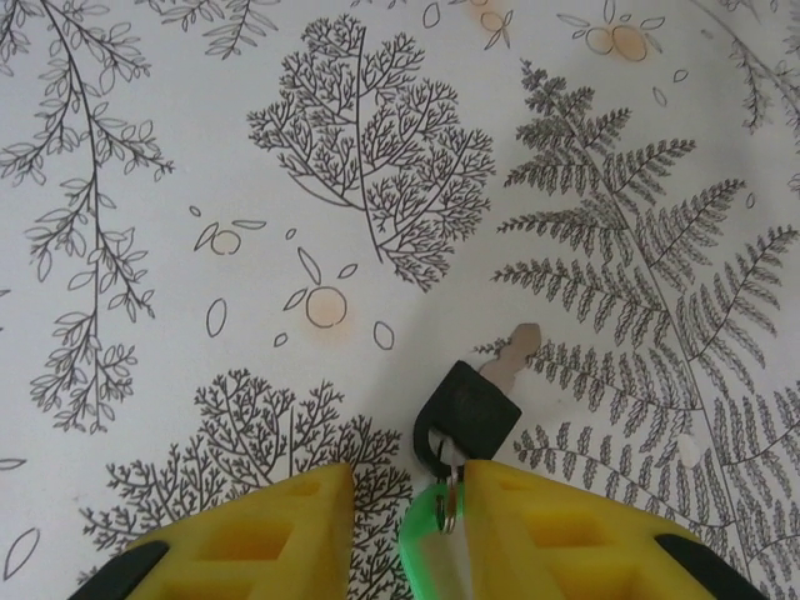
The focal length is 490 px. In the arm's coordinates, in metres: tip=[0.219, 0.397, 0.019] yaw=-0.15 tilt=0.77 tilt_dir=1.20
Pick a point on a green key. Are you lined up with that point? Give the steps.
Green key: at (431, 544)
Where the gripper would land, going straight down: (404, 484)
Error right in the image ~ 0.005 m
Error up in the image ~ -0.011 m
Image right, in the arm's axes = (cos(yaw), sin(yaw)) = (cos(-0.15), sin(-0.15)) = (0.989, -0.149)
Image up, in the arm's axes = (-sin(yaw), cos(yaw)) = (0.149, 0.989)
Move = error right * image right + error up * image up = 0.005 * (0.989, -0.149) + (-0.011) * (0.149, 0.989) = (0.003, -0.012) m
Target = tip + move = (0.219, 0.397) + (0.003, -0.012) = (0.222, 0.385) m
Length of the move = sqrt(0.003**2 + (-0.012)**2) = 0.012 m
Lined up (within 0.02 m)? 0.012 < 0.02, so yes
